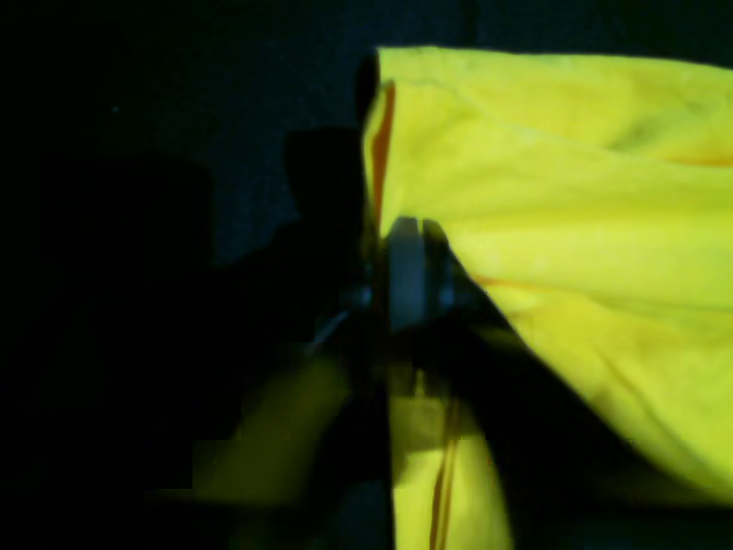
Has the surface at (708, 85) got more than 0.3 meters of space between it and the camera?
No
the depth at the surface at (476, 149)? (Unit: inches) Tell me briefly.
From the viewpoint of this photo, the surface at (476, 149) is 5.4 inches away.
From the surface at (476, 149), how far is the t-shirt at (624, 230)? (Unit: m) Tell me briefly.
distance from the surface at (476, 149) to the t-shirt at (624, 230) is roughly 0.060 meters
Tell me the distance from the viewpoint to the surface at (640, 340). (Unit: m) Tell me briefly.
The camera sees the surface at (640, 340) at a depth of 0.143 meters.
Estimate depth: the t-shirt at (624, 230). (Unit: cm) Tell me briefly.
From the viewpoint of this photo, the t-shirt at (624, 230) is 13.9 centimeters away.
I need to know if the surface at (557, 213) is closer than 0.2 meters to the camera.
Yes
